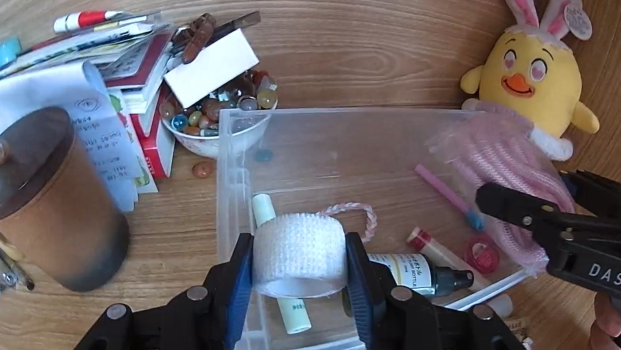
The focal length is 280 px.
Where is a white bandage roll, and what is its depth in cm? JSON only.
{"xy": [298, 260], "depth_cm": 9.2}
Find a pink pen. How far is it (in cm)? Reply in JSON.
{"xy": [448, 195], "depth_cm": 23.8}
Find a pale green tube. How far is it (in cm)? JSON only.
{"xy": [294, 316], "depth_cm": 15.0}
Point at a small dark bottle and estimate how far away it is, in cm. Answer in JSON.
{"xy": [418, 272], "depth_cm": 14.7}
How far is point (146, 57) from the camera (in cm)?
17.0
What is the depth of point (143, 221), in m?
0.206
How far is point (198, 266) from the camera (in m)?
0.186
